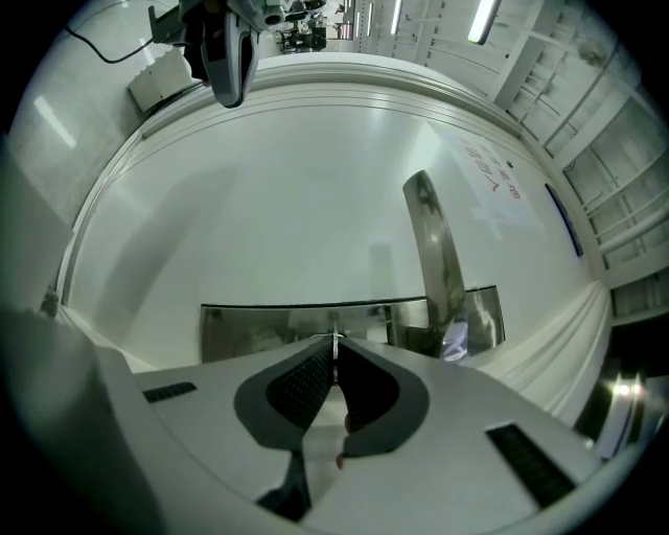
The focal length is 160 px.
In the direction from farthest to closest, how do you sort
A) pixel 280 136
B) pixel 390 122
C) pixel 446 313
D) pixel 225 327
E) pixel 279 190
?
pixel 390 122, pixel 280 136, pixel 279 190, pixel 225 327, pixel 446 313

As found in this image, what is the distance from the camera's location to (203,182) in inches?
7.61

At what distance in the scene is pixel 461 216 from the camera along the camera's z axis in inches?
7.14

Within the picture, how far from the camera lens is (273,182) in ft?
0.621

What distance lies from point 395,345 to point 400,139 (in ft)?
1.065

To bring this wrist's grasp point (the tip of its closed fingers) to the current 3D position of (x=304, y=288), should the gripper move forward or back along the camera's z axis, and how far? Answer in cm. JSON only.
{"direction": "forward", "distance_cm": 4.0}

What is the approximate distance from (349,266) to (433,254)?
8.0cm

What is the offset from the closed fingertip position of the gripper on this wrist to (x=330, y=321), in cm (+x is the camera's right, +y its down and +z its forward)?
(0.2, -0.3, 2.5)

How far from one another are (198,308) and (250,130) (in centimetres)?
33.9

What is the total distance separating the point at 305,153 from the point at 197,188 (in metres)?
0.184

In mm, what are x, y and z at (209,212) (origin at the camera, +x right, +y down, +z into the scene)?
(-171, -68, 174)

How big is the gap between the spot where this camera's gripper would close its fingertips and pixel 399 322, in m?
0.067

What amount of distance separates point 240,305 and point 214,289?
3.8 centimetres

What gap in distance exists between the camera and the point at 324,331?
0.129 m

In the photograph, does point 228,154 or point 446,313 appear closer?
point 446,313

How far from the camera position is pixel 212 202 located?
179mm

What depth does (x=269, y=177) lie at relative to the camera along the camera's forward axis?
0.192 meters

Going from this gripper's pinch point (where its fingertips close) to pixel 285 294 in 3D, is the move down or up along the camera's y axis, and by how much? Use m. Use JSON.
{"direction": "up", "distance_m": 0.024}

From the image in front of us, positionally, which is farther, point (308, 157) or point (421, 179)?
point (308, 157)

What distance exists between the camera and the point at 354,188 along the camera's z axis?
0.187m

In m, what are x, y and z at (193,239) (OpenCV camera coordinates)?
(-0.183, -0.030, 0.161)

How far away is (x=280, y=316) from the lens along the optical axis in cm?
13.3

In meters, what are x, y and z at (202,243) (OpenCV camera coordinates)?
(-0.165, -0.024, 0.159)

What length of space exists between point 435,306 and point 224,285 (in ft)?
0.615

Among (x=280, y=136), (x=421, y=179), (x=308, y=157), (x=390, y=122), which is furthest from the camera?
(x=390, y=122)

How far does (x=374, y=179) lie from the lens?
0.194m

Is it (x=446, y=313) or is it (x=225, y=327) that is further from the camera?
(x=225, y=327)
